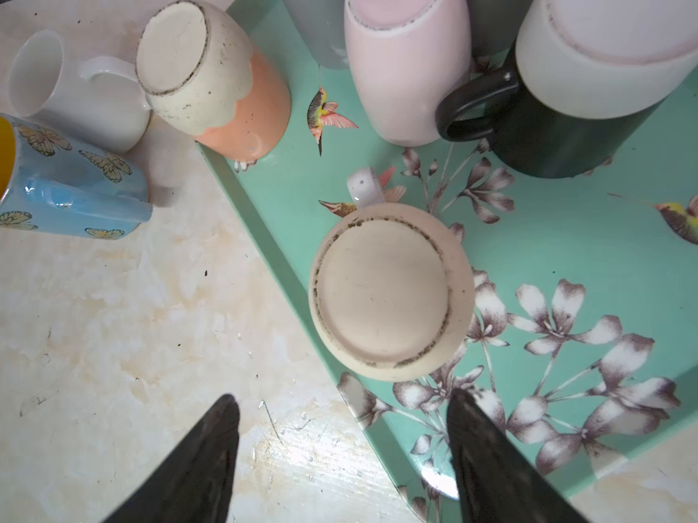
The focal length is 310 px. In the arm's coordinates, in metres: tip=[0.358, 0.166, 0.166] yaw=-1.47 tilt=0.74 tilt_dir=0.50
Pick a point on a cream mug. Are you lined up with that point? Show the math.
Cream mug: at (215, 89)
Going straight down, the gripper lands at: (376, 369)
Offset right in the picture ≈ -0.109 m
Offset up in the picture ≈ 0.162 m
Picture right, in the arm's axes = (cos(yaw), sin(yaw)) = (cos(-1.47), sin(-1.47)) = (0.101, -0.995)
Picture up, in the arm's axes = (-sin(yaw), cos(yaw)) = (0.995, 0.101)
Move = offset right * picture right + offset up * picture up = -0.109 * (0.101, -0.995) + 0.162 * (0.995, 0.101) = (0.150, 0.125) m
Goal = tip + move = (0.358, 0.166) + (0.150, 0.125) = (0.508, 0.291) m
Length of the move = sqrt(0.150^2 + 0.125^2) = 0.195 m
Lined up (within 0.02 m)? 0.195 >= 0.02, so no
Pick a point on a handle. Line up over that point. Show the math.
Handle: at (115, 207)
Going straight down, the gripper lands at: (376, 369)
Offset right in the picture ≈ -0.225 m
Offset up in the picture ≈ 0.100 m
Picture right, in the arm's axes = (cos(yaw), sin(yaw)) = (cos(-1.47), sin(-1.47)) = (0.101, -0.995)
Picture up, in the arm's axes = (-sin(yaw), cos(yaw)) = (0.995, 0.101)
Move = offset right * picture right + offset up * picture up = -0.225 * (0.101, -0.995) + 0.100 * (0.995, 0.101) = (0.077, 0.234) m
Goal = tip + move = (0.358, 0.166) + (0.077, 0.234) = (0.435, 0.400) m
Length of the move = sqrt(0.077^2 + 0.234^2) = 0.246 m
Lined up to begin with (within 0.02 m)? 0.246 >= 0.02, so no
